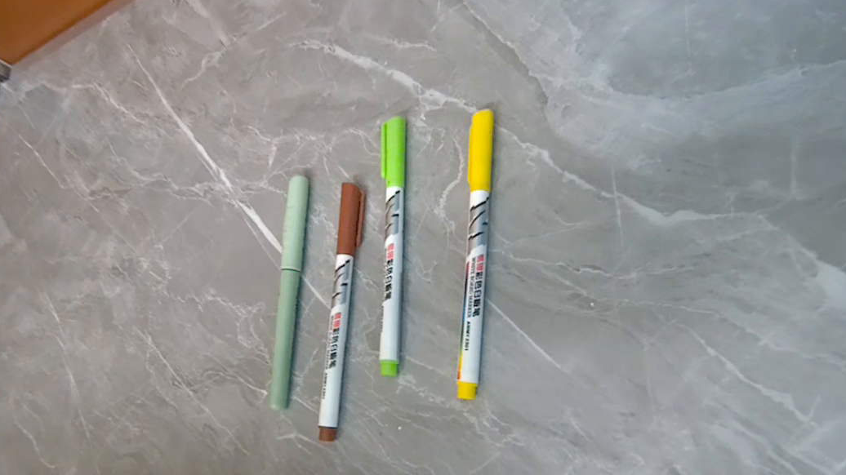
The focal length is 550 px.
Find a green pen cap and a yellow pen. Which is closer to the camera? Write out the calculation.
Green pen cap: pixel (394, 133), depth ≈ 32.1 cm
Yellow pen: pixel (481, 136), depth ≈ 29.2 cm
Compare the depths: 29.2 < 32.1
Closer: yellow pen
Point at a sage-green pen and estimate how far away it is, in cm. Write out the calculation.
Position in the image: (296, 211)
Opposite edges: (278, 409), (299, 175)
Apparent size = √((299 − 278)² + (409 − 175)²) = 235 px
Real size ≈ 13.7 cm
Depth = focal length × real size / apparent size = 550 × 13.7 / 235 = 32.1 cm
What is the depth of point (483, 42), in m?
0.314
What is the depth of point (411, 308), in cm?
30.4
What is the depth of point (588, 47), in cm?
28.1
